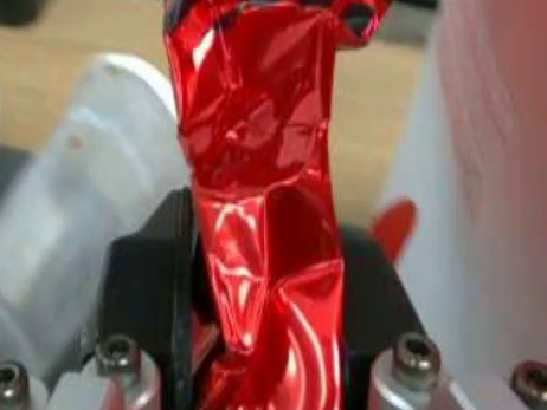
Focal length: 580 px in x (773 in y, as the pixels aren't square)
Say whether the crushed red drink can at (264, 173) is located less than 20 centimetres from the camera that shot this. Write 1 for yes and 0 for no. 1
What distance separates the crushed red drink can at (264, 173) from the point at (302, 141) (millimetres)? Roughly 8 millimetres.
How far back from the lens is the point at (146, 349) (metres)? Somewhere near 0.089 metres.
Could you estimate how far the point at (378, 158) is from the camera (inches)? It's about 18.8 inches away.
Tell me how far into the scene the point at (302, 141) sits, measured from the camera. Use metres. It's roughly 0.104 metres from the lens.
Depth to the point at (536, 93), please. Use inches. That's 6.4 inches.
